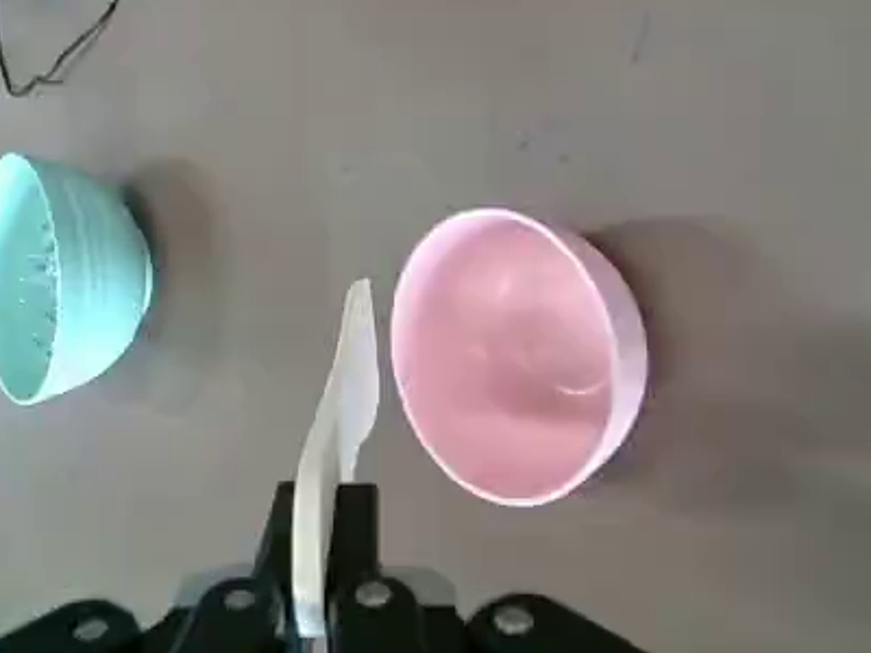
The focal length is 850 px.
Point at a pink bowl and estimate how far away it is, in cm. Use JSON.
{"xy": [519, 345], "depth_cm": 38.5}
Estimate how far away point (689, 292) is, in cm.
33.5
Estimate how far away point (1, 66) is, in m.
0.969
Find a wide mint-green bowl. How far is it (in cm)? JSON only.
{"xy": [64, 264], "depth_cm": 59.6}
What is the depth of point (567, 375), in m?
0.369
